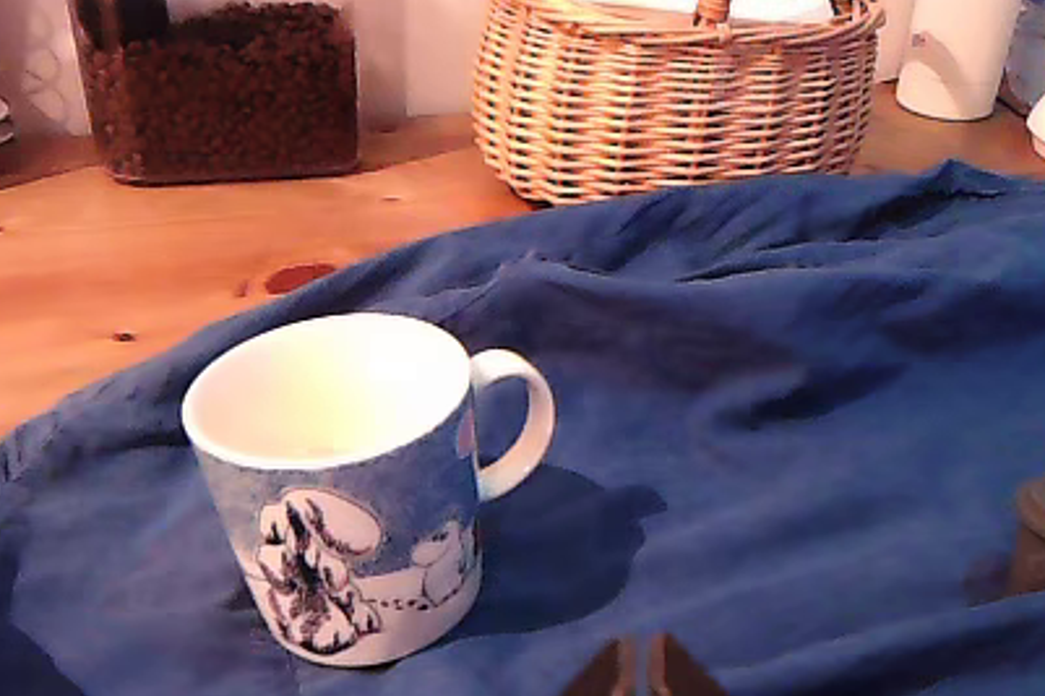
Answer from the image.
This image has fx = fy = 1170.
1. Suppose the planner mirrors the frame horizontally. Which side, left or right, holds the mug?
right
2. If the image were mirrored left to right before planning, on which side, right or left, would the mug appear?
right
